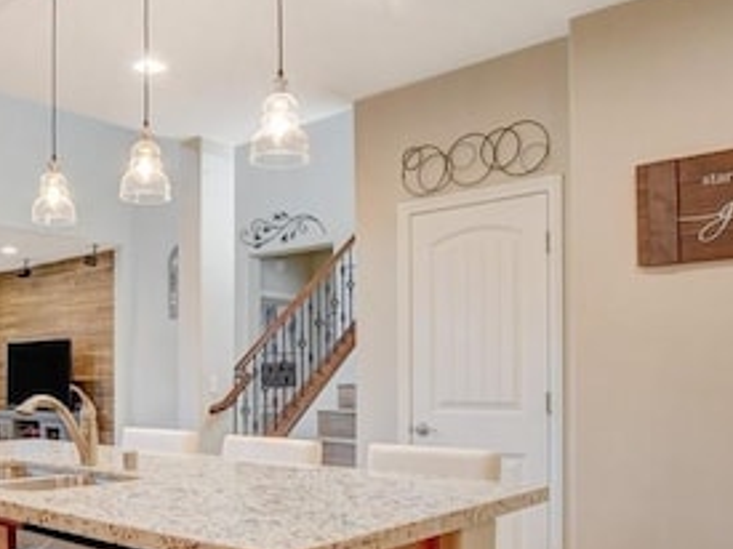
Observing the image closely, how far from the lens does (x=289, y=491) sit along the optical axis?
192cm

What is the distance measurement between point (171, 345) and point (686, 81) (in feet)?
19.4

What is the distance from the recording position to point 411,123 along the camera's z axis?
173 inches

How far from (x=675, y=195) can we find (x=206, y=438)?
323cm

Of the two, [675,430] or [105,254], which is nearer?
[675,430]

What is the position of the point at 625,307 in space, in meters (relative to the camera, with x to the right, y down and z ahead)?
(1.00, 0.16, 3.55)

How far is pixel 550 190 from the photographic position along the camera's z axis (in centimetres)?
394

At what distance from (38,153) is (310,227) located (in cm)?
285

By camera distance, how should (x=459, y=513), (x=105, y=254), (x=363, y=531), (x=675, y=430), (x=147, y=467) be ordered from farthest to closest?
(x=105, y=254)
(x=675, y=430)
(x=147, y=467)
(x=459, y=513)
(x=363, y=531)

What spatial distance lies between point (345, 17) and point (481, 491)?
2259mm

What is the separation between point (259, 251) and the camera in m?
9.12

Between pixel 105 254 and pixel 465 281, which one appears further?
pixel 105 254

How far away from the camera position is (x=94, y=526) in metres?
1.41

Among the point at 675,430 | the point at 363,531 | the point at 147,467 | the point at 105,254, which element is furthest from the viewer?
the point at 105,254

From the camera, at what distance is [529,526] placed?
12.6 ft

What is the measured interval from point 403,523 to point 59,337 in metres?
8.28

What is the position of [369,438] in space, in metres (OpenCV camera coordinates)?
(0.00, 0.88, 4.34)

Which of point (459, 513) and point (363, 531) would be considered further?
point (459, 513)

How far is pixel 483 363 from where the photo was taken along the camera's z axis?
4050 mm

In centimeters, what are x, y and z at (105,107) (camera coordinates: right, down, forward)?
(-146, -93, 450)

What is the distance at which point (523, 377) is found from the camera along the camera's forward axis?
393 centimetres

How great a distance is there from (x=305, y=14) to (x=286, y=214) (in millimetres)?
5441

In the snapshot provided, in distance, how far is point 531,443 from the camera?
3.86 m
